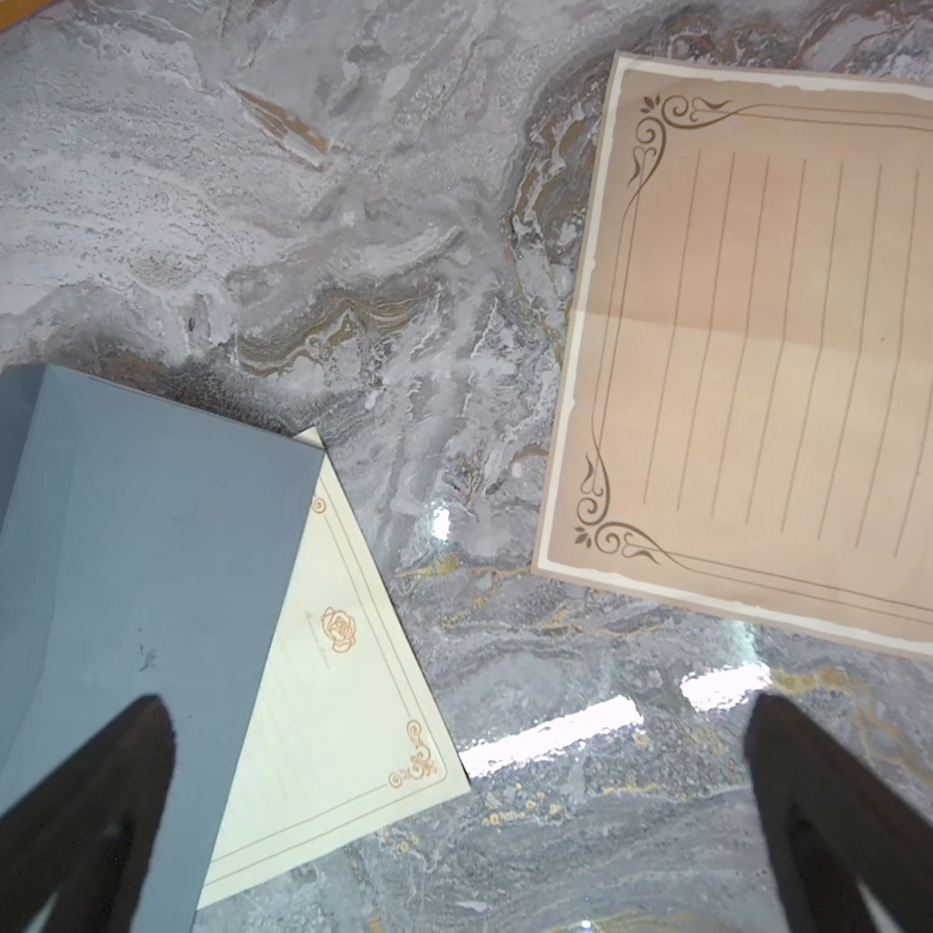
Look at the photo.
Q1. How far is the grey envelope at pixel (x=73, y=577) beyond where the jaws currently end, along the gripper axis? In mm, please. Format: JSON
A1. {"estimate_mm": 131}

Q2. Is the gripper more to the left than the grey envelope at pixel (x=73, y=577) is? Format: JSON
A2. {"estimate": false}

